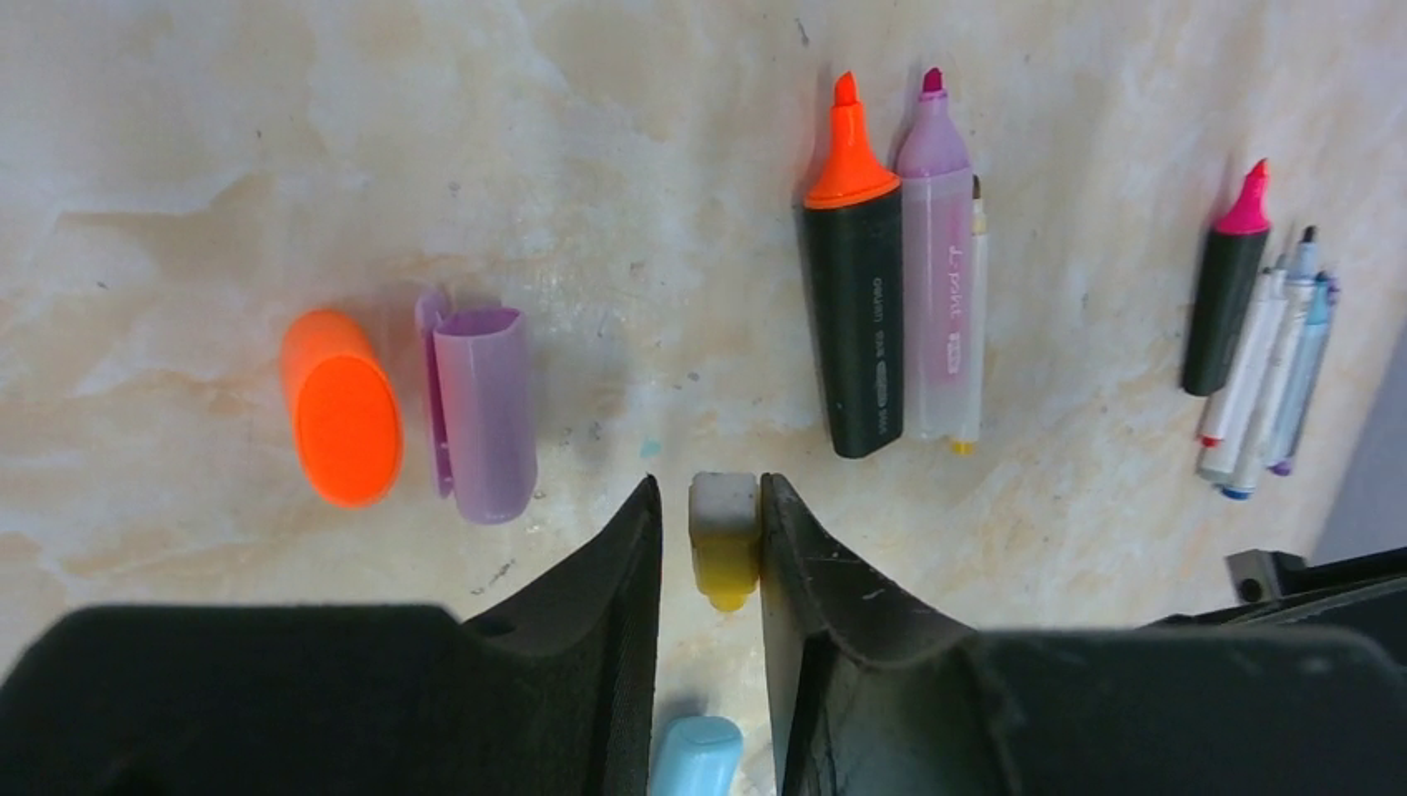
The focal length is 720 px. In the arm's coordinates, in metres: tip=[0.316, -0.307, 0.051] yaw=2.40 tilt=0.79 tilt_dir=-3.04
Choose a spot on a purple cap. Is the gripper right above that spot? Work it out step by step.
Purple cap: at (485, 412)
Going straight down, the gripper lands at: (638, 441)
Error right in the picture ≈ -0.042 m
Error up in the picture ≈ 0.022 m
Picture right, in the arm's axes = (cos(yaw), sin(yaw)) = (cos(2.40), sin(2.40)) = (-0.737, 0.675)
Picture up, in the arm's axes = (-sin(yaw), cos(yaw)) = (-0.675, -0.737)
Move = error right × picture right + error up × picture up = -0.042 × (-0.737, 0.675) + 0.022 × (-0.675, -0.737) = (0.016, -0.045) m
New position = tip + move = (0.316, -0.307) + (0.016, -0.045) = (0.332, -0.352) m
Distance to move = √(0.016² + (-0.045)²) = 0.048 m
Lined up (within 0.02 m)? 0.048 ≥ 0.02, so no
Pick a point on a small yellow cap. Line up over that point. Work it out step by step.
Small yellow cap: at (725, 561)
Going straight down, the gripper lands at: (638, 441)
Error right in the picture ≈ -0.010 m, after correcting for the viewing angle (in raw pixels, the point is right of the landing spot)
Error up in the picture ≈ -0.004 m
Picture right, in the arm's axes = (cos(yaw), sin(yaw)) = (cos(2.40), sin(2.40)) = (-0.737, 0.675)
Picture up, in the arm's axes = (-sin(yaw), cos(yaw)) = (-0.675, -0.737)
Move = error right × picture right + error up × picture up = -0.010 × (-0.737, 0.675) + (-0.004) × (-0.675, -0.737) = (0.010, -0.004) m
New position = tip + move = (0.316, -0.307) + (0.010, -0.004) = (0.326, -0.311) m
Distance to move = √(0.010² + (-0.004)²) = 0.011 m
Lined up before moving (within 0.02 m)? 0.011 < 0.02, so yes
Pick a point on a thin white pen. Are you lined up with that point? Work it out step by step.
Thin white pen: at (974, 315)
Going straight down, the gripper lands at: (638, 441)
Error right in the picture ≈ 0.104 m
Error up in the picture ≈ 0.023 m
Picture right, in the arm's axes = (cos(yaw), sin(yaw)) = (cos(2.40), sin(2.40)) = (-0.737, 0.675)
Picture up, in the arm's axes = (-sin(yaw), cos(yaw)) = (-0.675, -0.737)
Move = error right × picture right + error up × picture up = 0.104 × (-0.737, 0.675) + 0.023 × (-0.675, -0.737) = (-0.092, 0.053) m
New position = tip + move = (0.316, -0.307) + (-0.092, 0.053) = (0.224, -0.254) m
Distance to move = √((-0.092)² + 0.053²) = 0.106 m
Lined up (within 0.02 m)? 0.106 ≥ 0.02, so no
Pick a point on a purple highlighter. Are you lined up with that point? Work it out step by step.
Purple highlighter: at (938, 282)
Going straight down, the gripper lands at: (638, 441)
Error right in the picture ≈ 0.084 m
Error up in the picture ≈ 0.034 m
Picture right, in the arm's axes = (cos(yaw), sin(yaw)) = (cos(2.40), sin(2.40)) = (-0.737, 0.675)
Picture up, in the arm's axes = (-sin(yaw), cos(yaw)) = (-0.675, -0.737)
Move = error right × picture right + error up × picture up = 0.084 × (-0.737, 0.675) + 0.034 × (-0.675, -0.737) = (-0.085, 0.032) m
New position = tip + move = (0.316, -0.307) + (-0.085, 0.032) = (0.231, -0.275) m
Distance to move = √((-0.085)² + 0.032²) = 0.091 m
Lined up (within 0.02 m)? 0.091 ≥ 0.02, so no
